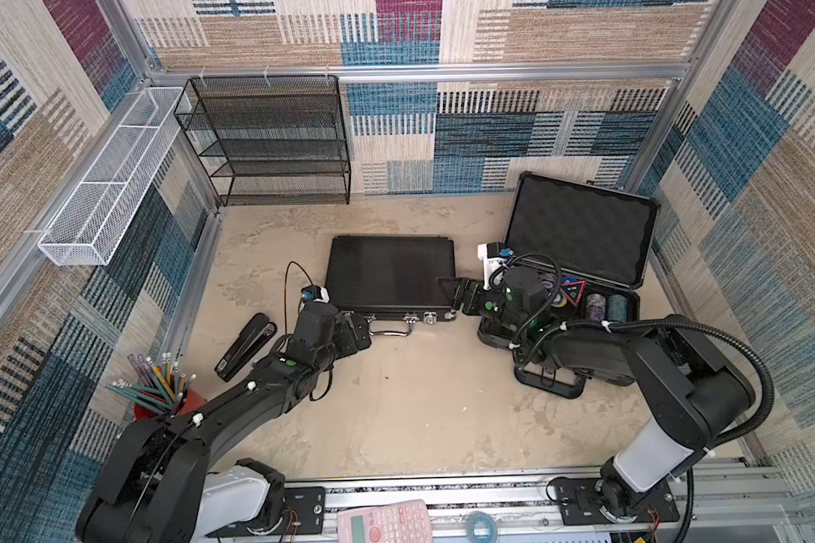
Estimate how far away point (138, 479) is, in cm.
46.2
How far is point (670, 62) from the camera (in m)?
0.957
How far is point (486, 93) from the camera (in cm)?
103.3
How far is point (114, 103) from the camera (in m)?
0.861
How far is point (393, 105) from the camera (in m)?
1.050
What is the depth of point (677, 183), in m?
1.042
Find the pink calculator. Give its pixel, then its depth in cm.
(377, 536), 71.2 cm
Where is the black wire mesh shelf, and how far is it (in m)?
(262, 139), 1.118 m
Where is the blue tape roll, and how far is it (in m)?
(474, 519), 0.731 m
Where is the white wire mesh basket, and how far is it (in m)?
(89, 225), 0.719 m
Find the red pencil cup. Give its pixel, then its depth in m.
(152, 379), 0.771 m
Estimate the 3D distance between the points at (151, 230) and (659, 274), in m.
1.241
